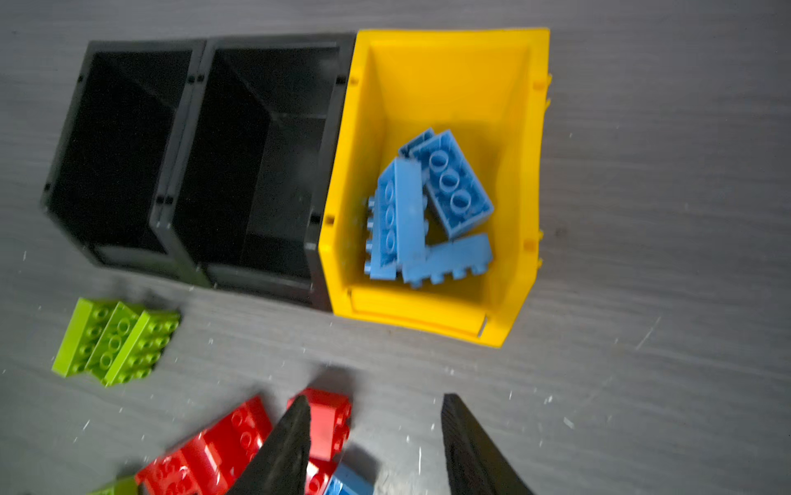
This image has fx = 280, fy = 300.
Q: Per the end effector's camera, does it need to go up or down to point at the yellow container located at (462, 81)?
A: Up
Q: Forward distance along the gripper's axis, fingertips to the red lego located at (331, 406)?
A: 7.1 cm
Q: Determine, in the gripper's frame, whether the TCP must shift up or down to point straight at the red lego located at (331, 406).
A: Down
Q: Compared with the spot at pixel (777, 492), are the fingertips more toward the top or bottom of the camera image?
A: Top
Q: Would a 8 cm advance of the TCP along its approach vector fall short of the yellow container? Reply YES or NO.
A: YES
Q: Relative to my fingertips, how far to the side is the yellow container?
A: Right by 5.6 cm
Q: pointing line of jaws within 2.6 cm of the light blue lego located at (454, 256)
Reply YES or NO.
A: NO
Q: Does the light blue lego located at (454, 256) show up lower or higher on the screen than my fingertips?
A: Higher
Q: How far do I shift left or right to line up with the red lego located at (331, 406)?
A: Left by 3.9 cm
